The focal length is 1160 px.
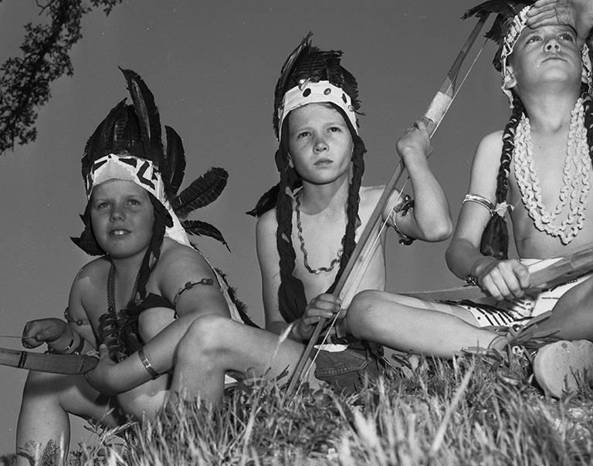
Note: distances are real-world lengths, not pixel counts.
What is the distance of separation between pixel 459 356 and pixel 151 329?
1.18 metres

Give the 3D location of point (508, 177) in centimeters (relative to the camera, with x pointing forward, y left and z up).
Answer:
(375, -68, 18)

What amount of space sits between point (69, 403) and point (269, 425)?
1359 millimetres

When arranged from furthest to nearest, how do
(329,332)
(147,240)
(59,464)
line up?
(147,240)
(329,332)
(59,464)

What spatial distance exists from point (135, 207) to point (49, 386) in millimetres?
684

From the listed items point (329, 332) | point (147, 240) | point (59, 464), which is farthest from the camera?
point (147, 240)

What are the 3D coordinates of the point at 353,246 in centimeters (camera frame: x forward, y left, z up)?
(381, -19, -4)

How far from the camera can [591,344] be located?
2.95 m

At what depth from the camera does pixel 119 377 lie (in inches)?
136

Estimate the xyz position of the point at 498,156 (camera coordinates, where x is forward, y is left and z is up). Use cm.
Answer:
(378, -66, 25)

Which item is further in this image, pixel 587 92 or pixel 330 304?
pixel 587 92

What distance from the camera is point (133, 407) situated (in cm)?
368

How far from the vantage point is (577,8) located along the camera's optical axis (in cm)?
365

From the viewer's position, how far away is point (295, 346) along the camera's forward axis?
11.3 feet

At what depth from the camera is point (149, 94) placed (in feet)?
14.0

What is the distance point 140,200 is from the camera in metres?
4.08

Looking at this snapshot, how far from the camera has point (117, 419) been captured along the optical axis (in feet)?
12.7

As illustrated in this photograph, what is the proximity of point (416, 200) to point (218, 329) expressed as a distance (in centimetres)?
81

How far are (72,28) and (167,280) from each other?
217 centimetres

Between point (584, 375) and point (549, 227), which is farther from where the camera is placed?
point (549, 227)

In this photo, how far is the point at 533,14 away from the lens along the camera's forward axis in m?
3.72

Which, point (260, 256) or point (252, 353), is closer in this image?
point (252, 353)

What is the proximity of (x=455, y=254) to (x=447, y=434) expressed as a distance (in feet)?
4.18
